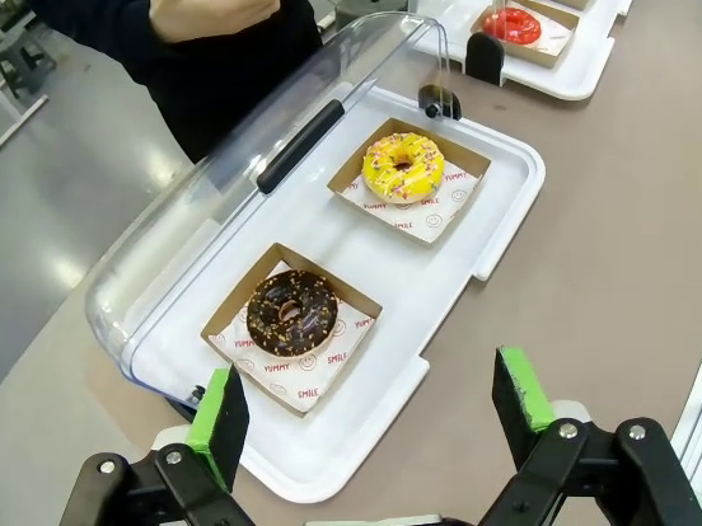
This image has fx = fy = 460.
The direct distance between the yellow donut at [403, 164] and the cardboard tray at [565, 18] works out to 39.7 cm.
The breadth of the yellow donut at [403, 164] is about 9.1 cm.
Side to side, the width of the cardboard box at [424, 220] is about 14.3 cm.
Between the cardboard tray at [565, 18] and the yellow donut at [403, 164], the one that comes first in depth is the yellow donut.
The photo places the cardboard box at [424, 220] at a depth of 50.7 cm.
